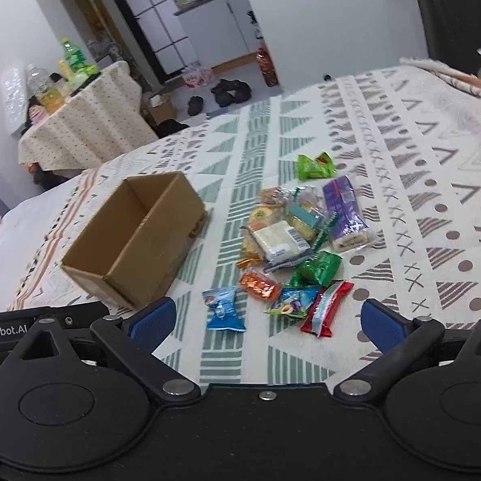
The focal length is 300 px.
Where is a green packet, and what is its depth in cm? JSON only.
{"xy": [320, 168], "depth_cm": 45.3}
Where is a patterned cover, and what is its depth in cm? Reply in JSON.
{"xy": [460, 203], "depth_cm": 32.6}
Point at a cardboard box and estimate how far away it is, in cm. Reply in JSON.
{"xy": [128, 255], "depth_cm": 34.0}
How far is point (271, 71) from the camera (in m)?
1.84
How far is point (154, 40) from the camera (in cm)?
277.5
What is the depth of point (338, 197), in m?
0.38
